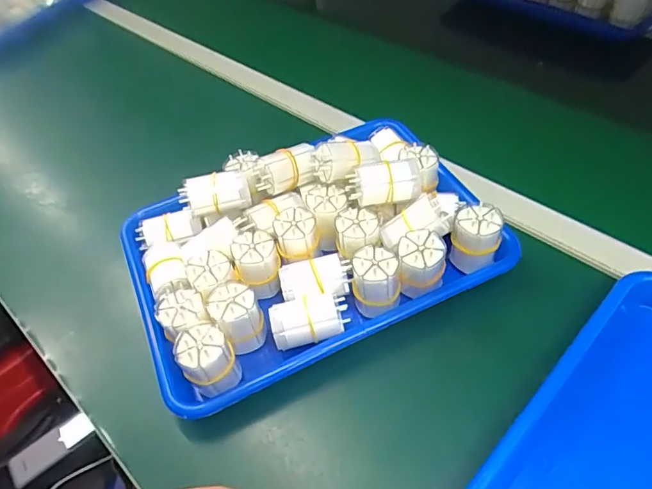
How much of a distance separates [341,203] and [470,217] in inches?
4.56

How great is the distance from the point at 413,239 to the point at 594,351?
0.161 m

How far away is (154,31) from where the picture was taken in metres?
0.919

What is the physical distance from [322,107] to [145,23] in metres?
0.476

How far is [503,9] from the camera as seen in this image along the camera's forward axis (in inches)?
31.40

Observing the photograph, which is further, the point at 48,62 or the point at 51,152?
the point at 51,152

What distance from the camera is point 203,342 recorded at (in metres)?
0.376

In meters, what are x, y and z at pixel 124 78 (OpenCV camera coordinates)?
(-0.383, -0.316, 0.948)

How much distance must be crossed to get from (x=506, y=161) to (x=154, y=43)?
2.066 ft

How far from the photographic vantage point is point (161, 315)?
40.0 cm

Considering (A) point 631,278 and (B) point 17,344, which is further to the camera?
(B) point 17,344

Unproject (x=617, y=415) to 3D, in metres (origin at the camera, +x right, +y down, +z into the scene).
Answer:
(0.212, 0.124, 0.363)

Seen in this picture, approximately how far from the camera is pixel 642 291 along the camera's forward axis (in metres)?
0.406

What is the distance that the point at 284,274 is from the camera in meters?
0.440

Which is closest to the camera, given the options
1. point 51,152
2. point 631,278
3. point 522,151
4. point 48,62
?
point 631,278

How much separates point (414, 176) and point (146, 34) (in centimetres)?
69.8

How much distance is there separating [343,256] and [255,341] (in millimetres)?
106

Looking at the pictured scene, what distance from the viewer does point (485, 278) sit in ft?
1.416

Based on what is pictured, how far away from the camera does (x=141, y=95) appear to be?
97.4cm

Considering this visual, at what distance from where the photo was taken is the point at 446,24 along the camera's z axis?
0.880 meters

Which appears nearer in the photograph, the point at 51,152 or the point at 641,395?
the point at 641,395

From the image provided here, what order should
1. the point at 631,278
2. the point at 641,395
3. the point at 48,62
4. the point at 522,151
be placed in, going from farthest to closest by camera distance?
the point at 48,62, the point at 522,151, the point at 631,278, the point at 641,395

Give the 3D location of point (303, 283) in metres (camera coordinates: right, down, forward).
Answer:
(-0.020, 0.034, 0.431)
